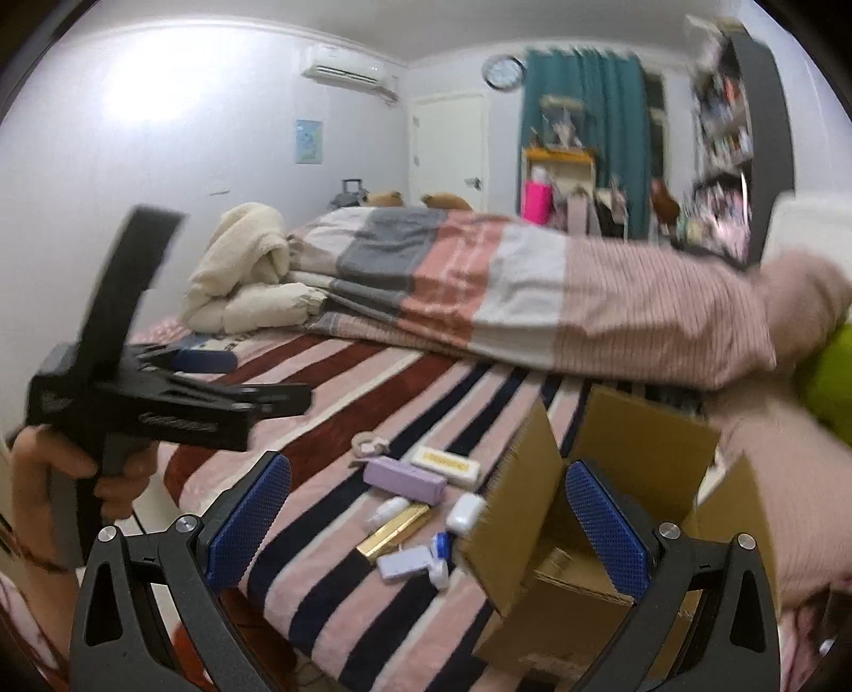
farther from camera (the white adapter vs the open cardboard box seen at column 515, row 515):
the white adapter
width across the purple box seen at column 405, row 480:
3.6 centimeters
